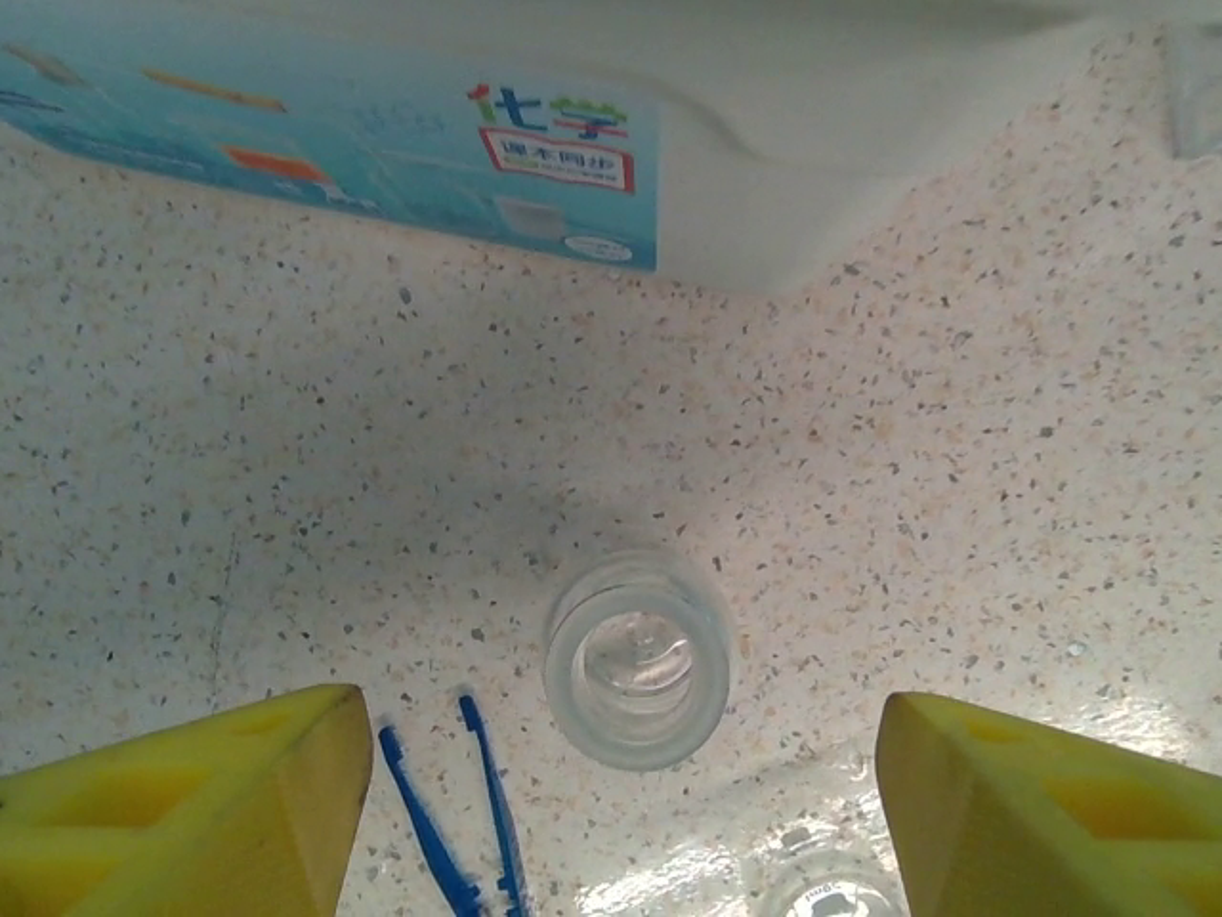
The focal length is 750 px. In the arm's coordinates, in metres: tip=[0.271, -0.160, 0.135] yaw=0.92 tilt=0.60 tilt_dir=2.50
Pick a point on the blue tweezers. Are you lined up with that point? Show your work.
Blue tweezers: pixel (455, 887)
Going straight down, the gripper lands at: (627, 629)
Gap right in the image ≈ -0.049 m
Gap up in the image ≈ -0.073 m
Image right, in the arm's axes = (cos(yaw), sin(yaw)) = (cos(0.92), sin(0.92)) = (0.606, 0.796)
Image up, in the arm's axes = (-sin(yaw), cos(yaw)) = (-0.796, 0.606)
Move = gap right × image right + gap up × image up = -0.049 × (0.606, 0.796) + (-0.073) × (-0.796, 0.606) = (0.028, -0.083) m
Target = tip + move = (0.271, -0.160) + (0.028, -0.083) = (0.299, -0.243) m
Distance to move = √(0.028² + (-0.083)²) = 0.088 m
Lined up (within 0.02 m)? 0.088 ≥ 0.02, so no
